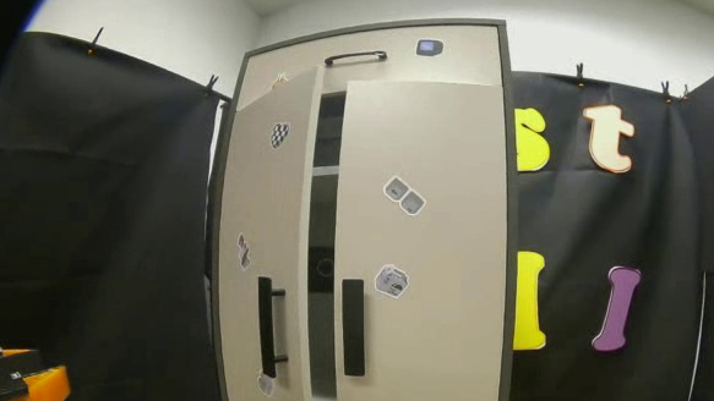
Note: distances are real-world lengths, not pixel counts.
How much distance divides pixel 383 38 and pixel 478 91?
242 millimetres

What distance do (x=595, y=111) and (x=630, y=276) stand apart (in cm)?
63.2

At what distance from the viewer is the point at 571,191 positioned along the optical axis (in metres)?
0.978

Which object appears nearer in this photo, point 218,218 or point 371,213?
point 371,213

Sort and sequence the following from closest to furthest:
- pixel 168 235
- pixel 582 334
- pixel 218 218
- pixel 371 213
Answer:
1. pixel 371 213
2. pixel 218 218
3. pixel 582 334
4. pixel 168 235

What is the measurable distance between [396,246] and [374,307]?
3.89 inches

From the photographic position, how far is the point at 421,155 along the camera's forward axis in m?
0.524

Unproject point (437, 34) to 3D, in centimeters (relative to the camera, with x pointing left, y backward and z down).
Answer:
(-12.6, -61.8, -37.5)

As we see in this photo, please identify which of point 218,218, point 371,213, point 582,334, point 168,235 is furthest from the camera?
point 168,235

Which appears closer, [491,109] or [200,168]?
[491,109]

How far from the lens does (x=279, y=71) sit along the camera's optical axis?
27.72 inches

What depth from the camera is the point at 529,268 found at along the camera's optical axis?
95.4 centimetres

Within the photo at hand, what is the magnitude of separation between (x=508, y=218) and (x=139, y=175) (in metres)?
1.214

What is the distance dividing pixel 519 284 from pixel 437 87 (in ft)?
2.299

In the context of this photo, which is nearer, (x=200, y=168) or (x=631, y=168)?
(x=631, y=168)

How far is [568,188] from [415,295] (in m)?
0.769

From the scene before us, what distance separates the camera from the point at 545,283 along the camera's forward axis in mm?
932

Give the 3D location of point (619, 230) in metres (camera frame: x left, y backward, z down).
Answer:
(-0.773, -0.909, 0.050)

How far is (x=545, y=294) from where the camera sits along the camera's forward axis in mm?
923

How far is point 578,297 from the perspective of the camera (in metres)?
0.894

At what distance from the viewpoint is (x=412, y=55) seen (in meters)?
0.619

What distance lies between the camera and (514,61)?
3.729 feet

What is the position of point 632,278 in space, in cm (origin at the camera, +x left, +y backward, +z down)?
(-81.7, -86.1, 21.0)
